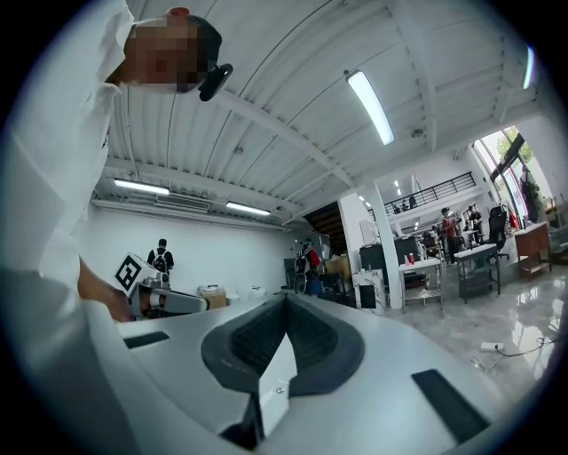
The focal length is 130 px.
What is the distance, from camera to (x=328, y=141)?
1.928m

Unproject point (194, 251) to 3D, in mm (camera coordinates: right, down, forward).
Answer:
(-2519, 655, 3256)

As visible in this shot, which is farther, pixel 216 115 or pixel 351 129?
pixel 351 129

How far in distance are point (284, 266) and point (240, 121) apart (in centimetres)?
469.3

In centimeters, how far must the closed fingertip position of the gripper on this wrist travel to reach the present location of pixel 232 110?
204.9

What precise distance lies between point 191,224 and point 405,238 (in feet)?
17.315

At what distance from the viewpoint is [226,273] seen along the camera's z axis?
3.663m

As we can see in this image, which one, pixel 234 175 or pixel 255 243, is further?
pixel 255 243

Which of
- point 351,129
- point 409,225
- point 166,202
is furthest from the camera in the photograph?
point 409,225

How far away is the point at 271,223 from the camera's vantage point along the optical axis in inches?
193.04

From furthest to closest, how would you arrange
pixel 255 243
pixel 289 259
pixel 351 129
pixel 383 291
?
1. pixel 289 259
2. pixel 255 243
3. pixel 383 291
4. pixel 351 129

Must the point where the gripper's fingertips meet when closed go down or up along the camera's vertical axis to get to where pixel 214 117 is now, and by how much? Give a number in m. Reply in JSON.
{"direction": "up", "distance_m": 1.491}

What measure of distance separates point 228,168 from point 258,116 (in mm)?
1260

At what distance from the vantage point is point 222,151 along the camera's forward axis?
1.893m

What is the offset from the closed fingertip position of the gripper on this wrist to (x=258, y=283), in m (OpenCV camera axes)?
(-0.904, 1.773, 4.124)

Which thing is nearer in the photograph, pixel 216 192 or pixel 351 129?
pixel 351 129

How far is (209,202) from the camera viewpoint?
3.050 metres

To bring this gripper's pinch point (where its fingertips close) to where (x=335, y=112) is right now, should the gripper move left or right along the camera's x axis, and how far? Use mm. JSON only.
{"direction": "right", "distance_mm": 667}

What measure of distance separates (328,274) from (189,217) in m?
3.700

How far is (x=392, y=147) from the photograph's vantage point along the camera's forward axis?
1.925 meters

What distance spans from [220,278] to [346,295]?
3.366 metres

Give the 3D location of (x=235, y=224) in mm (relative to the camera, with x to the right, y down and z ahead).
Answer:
(-1604, -122, 4103)

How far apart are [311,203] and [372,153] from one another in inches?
79.87

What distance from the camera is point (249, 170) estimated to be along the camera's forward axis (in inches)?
96.15

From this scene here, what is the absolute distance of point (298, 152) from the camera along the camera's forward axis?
6.998 feet

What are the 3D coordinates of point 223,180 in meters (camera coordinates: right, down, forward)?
(-1.344, -1.013, 2.625)

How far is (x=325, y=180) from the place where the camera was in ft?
9.878
